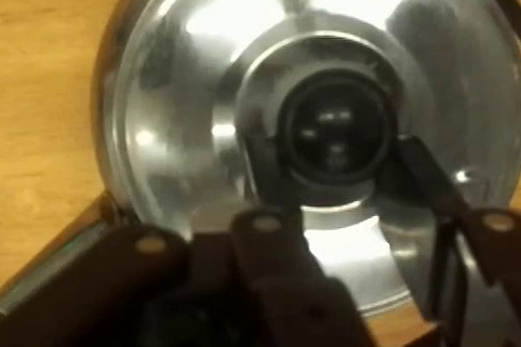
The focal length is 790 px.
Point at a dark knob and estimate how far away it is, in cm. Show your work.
Pixel: (337, 119)
Edge pixels: (279, 128), (392, 128)
Apparent size = 392 - 279 = 113 px
Physical size ≈ 2.4 cm
Depth = focal length · physical size / apparent size = 790 · 2.4 / 113 = 16.8 cm
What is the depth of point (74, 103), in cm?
26.2
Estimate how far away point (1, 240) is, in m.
0.27
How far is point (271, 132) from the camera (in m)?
0.17
